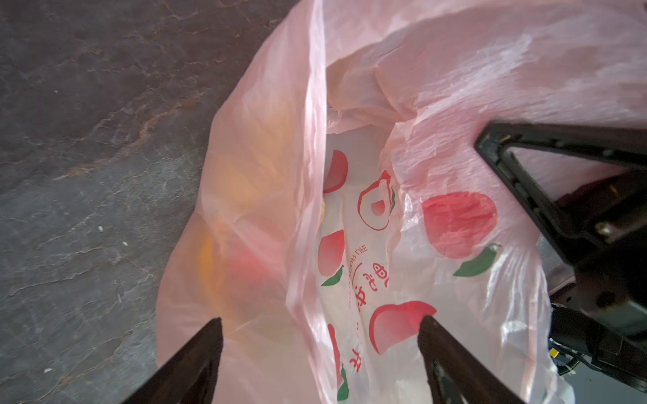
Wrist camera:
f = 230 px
> Estimate the camera's range to the plastic bag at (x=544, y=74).
approx. 10.3 cm
> which way to nudge the arm for the plastic bag, left or right
right
